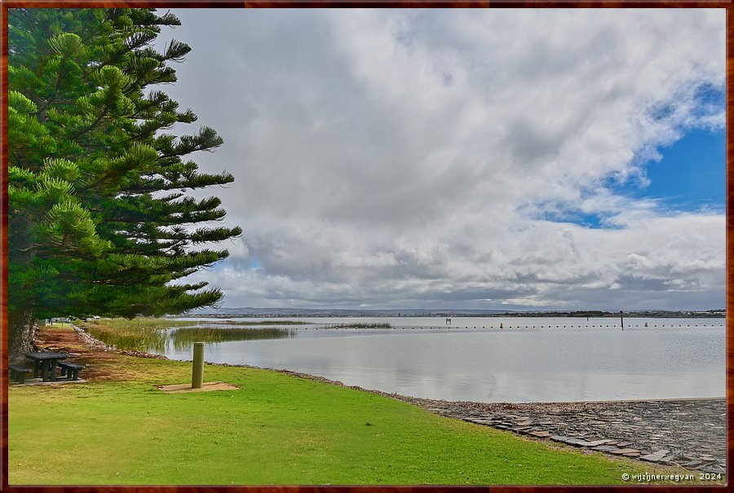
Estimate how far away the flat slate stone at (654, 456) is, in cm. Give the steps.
Opposite edges: (641, 460), (669, 451)
Actual span ≈ 23.8 cm
Span in pixels = √((669 − 641)² + (460 − 451)²) = 29 px
Focal length ≈ 490 px
Depth = focal length × actual span / span in pixels = 490 × 23.8 / 29 = 402.1 cm
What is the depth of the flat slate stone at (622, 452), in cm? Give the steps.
Opposite edges: (608, 451), (639, 453)
Actual span ≈ 26.7 cm
Span in pixels = √((639 − 608)² + (453 − 451)²) = 31 px
Depth = focal length × actual span / span in pixels = 490 × 26.7 / 31 = 422.0 cm
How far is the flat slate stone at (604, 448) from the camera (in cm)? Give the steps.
Opposite edges: (591, 448), (615, 448)
Actual span ≈ 21.1 cm
Span in pixels = 615 − 591 = 24 px
Depth = focal length × actual span / span in pixels = 490 × 21.1 / 24 = 430.8 cm
